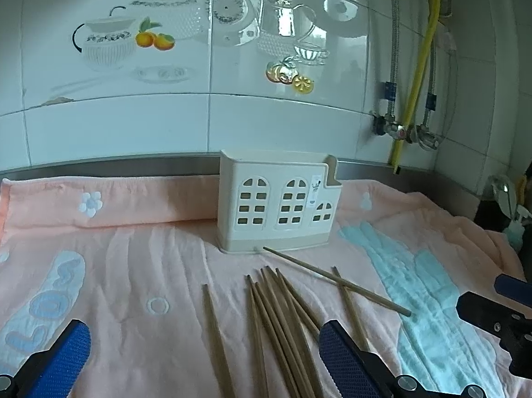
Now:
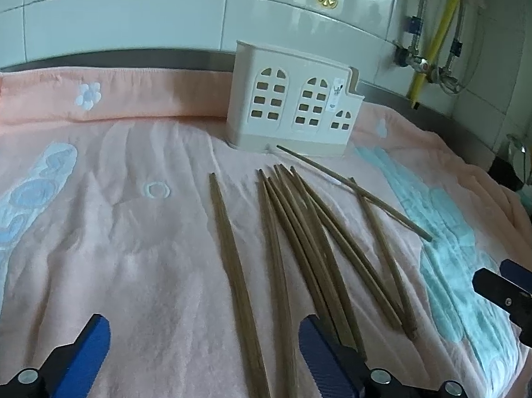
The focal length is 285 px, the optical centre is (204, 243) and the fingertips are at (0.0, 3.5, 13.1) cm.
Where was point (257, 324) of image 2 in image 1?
out of view
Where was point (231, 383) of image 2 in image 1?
out of view
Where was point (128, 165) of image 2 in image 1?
[131, 280]
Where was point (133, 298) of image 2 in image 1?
out of view
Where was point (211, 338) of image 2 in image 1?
out of view
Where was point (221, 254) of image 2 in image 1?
[213, 362]
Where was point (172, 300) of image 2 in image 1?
out of view
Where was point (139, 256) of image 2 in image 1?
[145, 369]
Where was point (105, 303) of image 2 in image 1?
out of view
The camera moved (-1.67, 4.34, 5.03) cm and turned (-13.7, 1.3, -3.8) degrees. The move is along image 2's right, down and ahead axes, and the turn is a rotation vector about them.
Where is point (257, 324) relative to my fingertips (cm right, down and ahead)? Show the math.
Match in image 1: out of view, so can't triangulate
Depth: about 18.2 cm
Right of the camera: about 3.5 cm
Down from the camera: about 5.4 cm
Offset = (right, down, depth) - fingertips = (3.5, 5.4, 18.2) - (0.0, 3.5, 13.1) = (3.5, 1.9, 5.1) cm
Between the fingers? no
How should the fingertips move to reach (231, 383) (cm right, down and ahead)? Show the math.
Match in image 1: out of view, so can't triangulate
Depth: about 15.2 cm
Right of the camera: about 1.5 cm
Down from the camera: about 8.3 cm
Offset = (right, down, depth) - fingertips = (1.5, 8.3, 15.2) - (0.0, 3.5, 13.1) = (1.5, 4.8, 2.1) cm
Between the fingers? no
